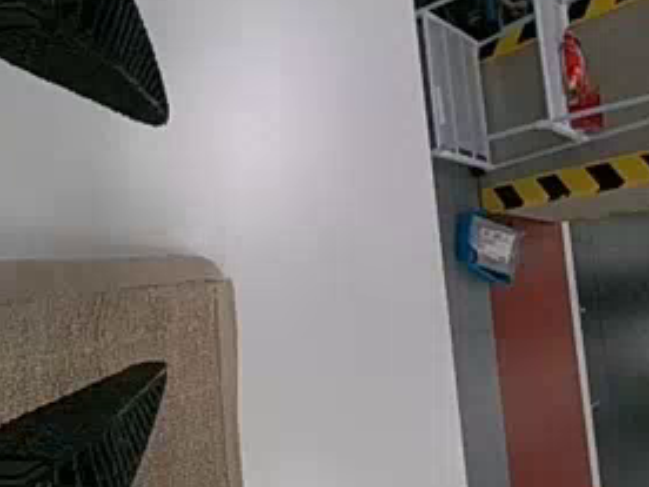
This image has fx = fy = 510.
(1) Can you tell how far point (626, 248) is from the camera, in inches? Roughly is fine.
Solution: 136
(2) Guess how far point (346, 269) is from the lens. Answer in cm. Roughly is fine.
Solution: 35
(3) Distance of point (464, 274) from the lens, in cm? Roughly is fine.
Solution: 194
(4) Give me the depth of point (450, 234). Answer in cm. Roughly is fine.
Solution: 189
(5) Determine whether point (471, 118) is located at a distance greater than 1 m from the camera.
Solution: yes
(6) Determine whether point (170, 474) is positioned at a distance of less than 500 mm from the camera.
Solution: yes
